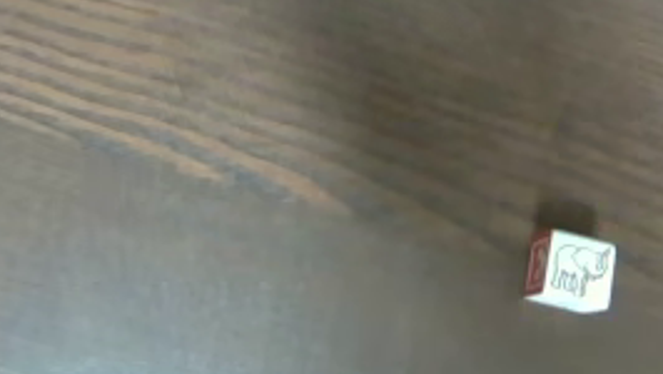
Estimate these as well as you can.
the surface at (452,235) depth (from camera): 39.8 cm
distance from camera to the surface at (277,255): 38.7 cm
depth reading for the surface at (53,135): 38.8 cm
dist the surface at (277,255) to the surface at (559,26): 19.2 cm
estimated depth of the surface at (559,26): 42.6 cm
